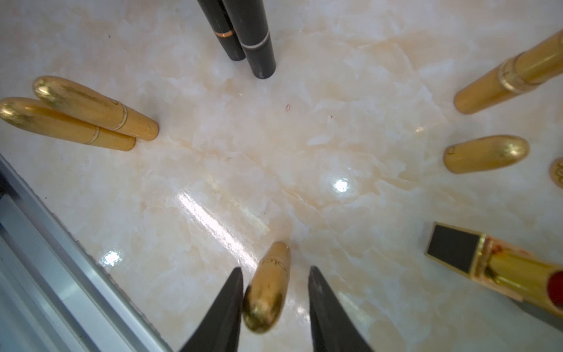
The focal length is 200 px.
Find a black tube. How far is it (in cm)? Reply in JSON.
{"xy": [247, 13], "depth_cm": 10.3}
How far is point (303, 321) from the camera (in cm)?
13.9
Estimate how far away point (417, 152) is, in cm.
14.0
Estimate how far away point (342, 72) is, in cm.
15.3
